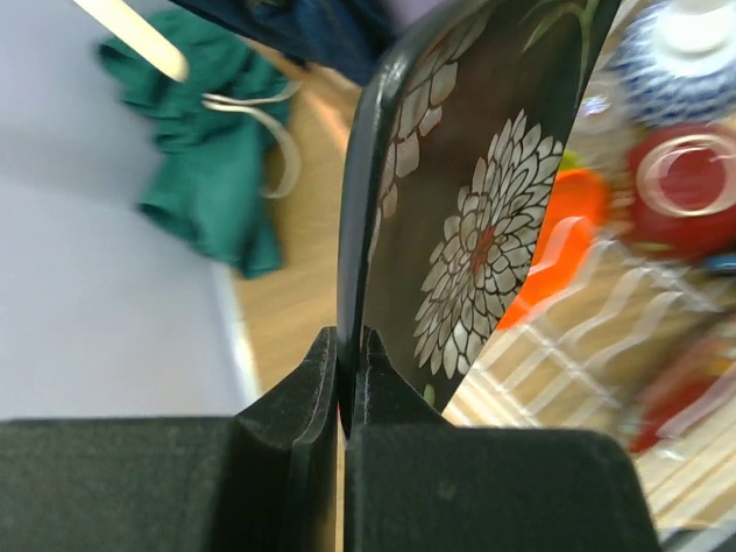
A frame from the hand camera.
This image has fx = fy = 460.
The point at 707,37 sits 334 mm from the camera.
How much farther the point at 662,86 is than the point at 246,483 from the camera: 317 mm.
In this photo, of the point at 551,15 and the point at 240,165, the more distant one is the point at 240,165.
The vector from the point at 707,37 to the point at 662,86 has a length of 39 mm.
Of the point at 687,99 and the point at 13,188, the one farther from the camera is the point at 13,188.
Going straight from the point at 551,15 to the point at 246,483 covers 165 mm.
